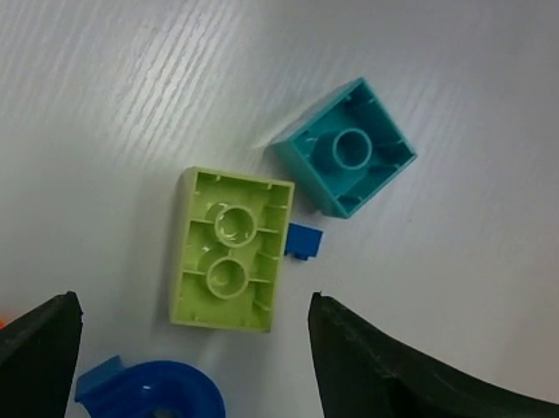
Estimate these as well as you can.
After rotating the image a quarter turn to the right, would the lime brick @ (x=232, y=248) sit above or below the teal brick @ (x=345, y=145)? Above.
Tracing a straight line with your finger from the lime brick @ (x=232, y=248) toward the teal brick @ (x=345, y=145), do you move right or left? Right.
